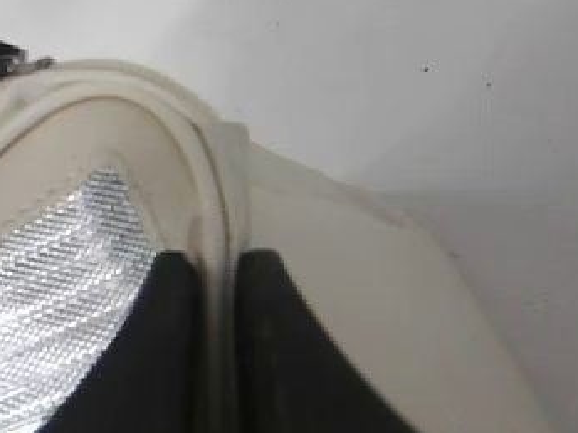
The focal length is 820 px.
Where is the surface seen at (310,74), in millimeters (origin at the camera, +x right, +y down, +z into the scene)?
(6, -42, 243)

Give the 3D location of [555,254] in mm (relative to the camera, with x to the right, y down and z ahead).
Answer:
(62, 9, 202)

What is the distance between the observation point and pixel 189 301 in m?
0.101

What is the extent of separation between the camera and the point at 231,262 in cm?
11.6

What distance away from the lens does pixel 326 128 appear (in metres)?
0.237

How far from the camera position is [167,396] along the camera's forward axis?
0.082 meters

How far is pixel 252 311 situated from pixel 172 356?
13 millimetres

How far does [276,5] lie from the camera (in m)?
0.254

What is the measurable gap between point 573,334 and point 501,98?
0.061 m

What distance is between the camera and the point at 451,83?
222 mm

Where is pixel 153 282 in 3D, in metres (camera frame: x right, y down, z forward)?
(-0.017, 0.009, 0.106)

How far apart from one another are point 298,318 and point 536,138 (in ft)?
0.427

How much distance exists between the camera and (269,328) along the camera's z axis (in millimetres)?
95

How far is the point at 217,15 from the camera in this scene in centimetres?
26.4

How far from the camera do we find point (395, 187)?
223 millimetres

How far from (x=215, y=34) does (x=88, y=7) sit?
6.1cm
